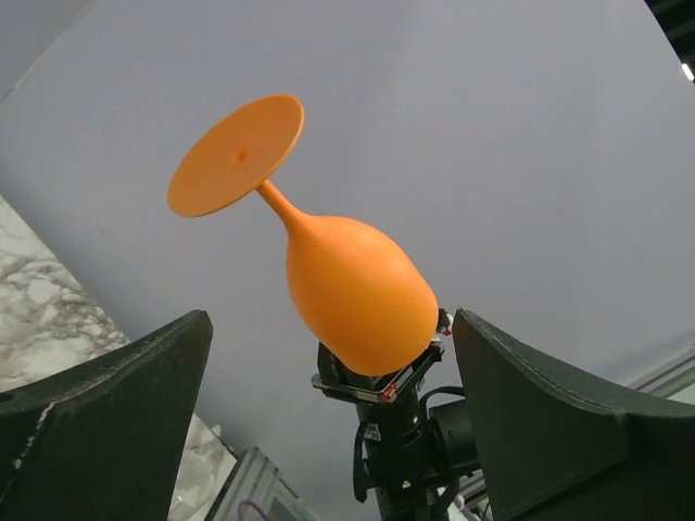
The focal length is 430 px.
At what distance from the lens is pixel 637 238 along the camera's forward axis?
0.64 m

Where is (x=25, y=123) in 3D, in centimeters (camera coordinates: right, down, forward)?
(-56.0, -24.6, 72.3)

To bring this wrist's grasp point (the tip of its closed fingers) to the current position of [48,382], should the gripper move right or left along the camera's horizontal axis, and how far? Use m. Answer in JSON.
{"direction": "left", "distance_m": 0.055}

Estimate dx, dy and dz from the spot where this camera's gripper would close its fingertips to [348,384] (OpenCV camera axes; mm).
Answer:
(4, 74, 185)

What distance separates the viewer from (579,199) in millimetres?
635

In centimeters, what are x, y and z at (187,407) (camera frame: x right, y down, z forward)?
(-4.9, 4.2, 12.6)

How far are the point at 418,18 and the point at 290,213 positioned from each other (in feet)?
1.68

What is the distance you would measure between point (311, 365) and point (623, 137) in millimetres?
617

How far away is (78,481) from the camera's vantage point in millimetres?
76

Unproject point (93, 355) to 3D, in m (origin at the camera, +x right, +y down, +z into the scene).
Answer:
(-0.410, 0.143, 0.672)

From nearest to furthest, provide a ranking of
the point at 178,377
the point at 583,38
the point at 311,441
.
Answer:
the point at 178,377 < the point at 583,38 < the point at 311,441

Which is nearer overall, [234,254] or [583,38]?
[583,38]

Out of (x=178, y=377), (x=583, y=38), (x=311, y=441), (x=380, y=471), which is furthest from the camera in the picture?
(x=311, y=441)

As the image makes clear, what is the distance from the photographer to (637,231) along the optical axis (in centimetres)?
63.9

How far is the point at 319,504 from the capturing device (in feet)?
2.83

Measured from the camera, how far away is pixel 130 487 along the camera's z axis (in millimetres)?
94

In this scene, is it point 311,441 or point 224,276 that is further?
point 311,441

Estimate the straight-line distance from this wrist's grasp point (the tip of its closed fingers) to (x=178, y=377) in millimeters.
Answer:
53

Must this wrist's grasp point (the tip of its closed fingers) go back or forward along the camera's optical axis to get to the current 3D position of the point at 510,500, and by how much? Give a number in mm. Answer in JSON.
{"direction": "back", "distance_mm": 53}

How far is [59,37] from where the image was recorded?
67.5 centimetres

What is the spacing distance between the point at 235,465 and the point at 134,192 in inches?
20.58

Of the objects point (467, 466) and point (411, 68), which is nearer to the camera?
point (467, 466)

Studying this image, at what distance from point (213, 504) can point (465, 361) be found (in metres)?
0.71

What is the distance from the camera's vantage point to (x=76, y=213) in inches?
29.64

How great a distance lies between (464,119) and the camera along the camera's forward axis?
24.59 inches

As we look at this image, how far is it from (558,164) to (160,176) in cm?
63.8

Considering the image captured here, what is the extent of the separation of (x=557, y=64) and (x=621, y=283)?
1.141 feet
